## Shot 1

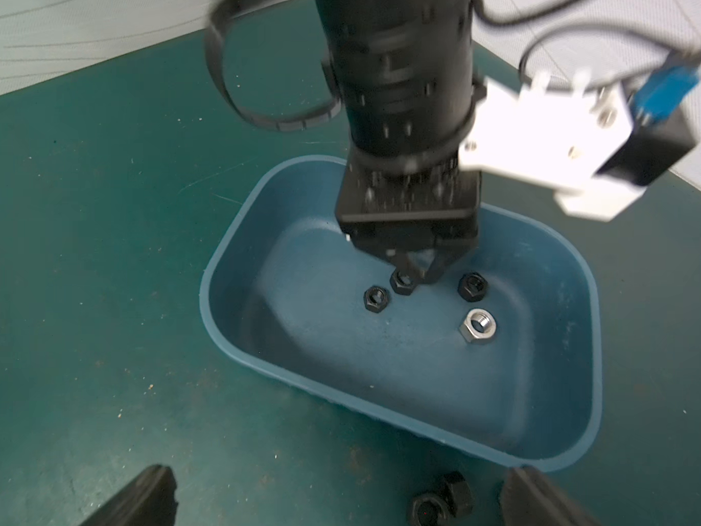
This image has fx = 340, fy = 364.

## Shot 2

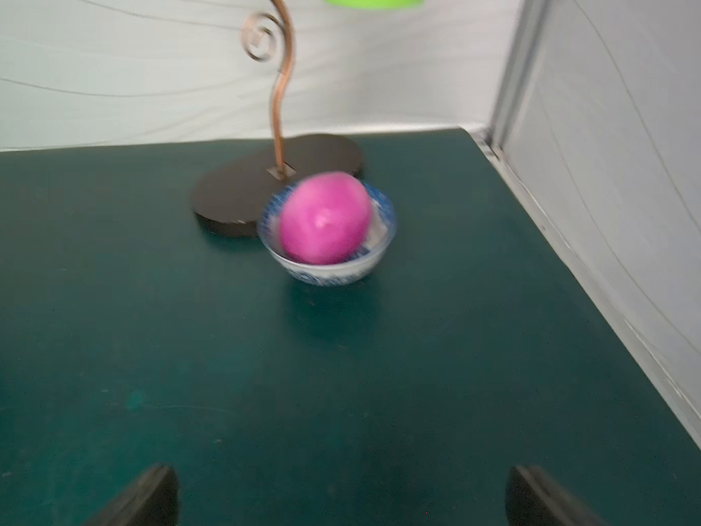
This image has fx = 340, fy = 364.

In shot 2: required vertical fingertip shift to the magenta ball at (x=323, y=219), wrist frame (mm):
12 up
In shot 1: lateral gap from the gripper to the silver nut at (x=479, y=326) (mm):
118 to the right
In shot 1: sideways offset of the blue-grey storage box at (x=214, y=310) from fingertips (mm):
77 to the left
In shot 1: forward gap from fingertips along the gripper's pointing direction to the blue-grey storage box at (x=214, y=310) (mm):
131
